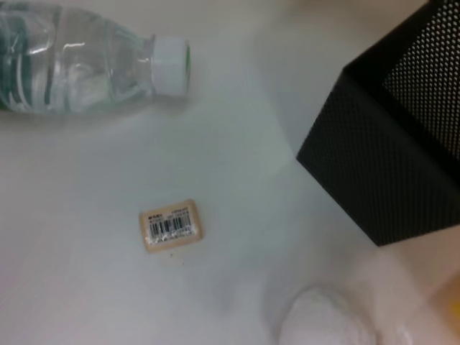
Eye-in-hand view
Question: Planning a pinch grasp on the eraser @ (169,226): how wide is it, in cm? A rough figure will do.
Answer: 2cm.

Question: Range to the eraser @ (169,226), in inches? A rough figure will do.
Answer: 10in.

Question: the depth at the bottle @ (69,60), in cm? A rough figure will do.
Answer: 23cm.

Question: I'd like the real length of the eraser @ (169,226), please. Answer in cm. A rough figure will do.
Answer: 3cm.

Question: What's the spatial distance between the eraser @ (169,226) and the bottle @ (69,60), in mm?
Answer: 103mm.

